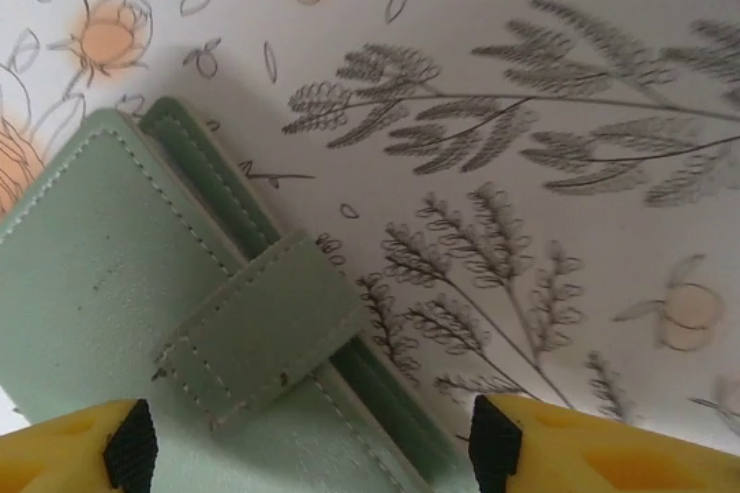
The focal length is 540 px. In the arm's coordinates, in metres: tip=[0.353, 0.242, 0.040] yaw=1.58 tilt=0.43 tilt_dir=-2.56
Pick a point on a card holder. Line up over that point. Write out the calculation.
Card holder: at (112, 287)
Where the gripper would land: (321, 406)
Gap right in the picture ~ -0.043 m
Gap up in the picture ~ 0.021 m
Picture right, in the arm's axes = (cos(yaw), sin(yaw)) = (cos(1.58), sin(1.58)) = (-0.009, 1.000)
Picture up, in the arm's axes = (-sin(yaw), cos(yaw)) = (-1.000, -0.009)
Move = gap right * picture right + gap up * picture up = -0.043 * (-0.009, 1.000) + 0.021 * (-1.000, -0.009) = (-0.021, -0.043) m
New position = tip + move = (0.353, 0.242) + (-0.021, -0.043) = (0.332, 0.199) m
Length of the move = sqrt((-0.021)**2 + (-0.043)**2) = 0.048 m
Lined up before the move (within 0.02 m)? 0.048 >= 0.02, so no
